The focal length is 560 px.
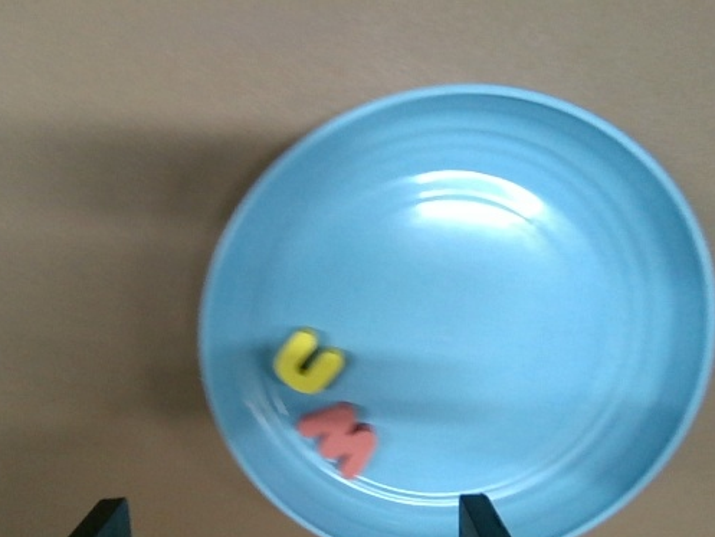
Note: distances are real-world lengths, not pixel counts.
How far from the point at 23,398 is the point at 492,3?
255mm

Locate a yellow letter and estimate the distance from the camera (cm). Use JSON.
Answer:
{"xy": [308, 360], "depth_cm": 23.3}

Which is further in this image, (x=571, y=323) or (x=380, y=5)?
(x=571, y=323)

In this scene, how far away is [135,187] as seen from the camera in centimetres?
22.2

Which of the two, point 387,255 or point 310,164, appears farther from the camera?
point 387,255

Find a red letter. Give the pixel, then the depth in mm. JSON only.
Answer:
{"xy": [343, 435], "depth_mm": 237}

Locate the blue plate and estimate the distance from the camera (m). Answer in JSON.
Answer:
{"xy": [560, 313], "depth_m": 0.232}

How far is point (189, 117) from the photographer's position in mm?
217

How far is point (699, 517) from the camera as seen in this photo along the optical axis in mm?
258

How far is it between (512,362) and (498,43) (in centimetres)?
12.6

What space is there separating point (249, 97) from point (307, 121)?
0.02 m

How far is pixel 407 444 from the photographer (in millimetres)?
242

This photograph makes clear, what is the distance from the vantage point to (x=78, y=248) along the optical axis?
227 millimetres

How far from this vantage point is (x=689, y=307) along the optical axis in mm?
215

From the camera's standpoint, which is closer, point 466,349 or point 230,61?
point 230,61

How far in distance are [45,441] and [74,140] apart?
13.7 cm

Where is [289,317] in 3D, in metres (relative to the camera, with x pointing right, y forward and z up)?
(-0.028, 0.229, -0.020)

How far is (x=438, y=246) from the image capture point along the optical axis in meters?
0.23

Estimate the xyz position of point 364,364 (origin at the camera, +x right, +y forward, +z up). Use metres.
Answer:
(0.003, 0.235, -0.041)

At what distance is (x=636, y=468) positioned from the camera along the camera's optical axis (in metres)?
0.23
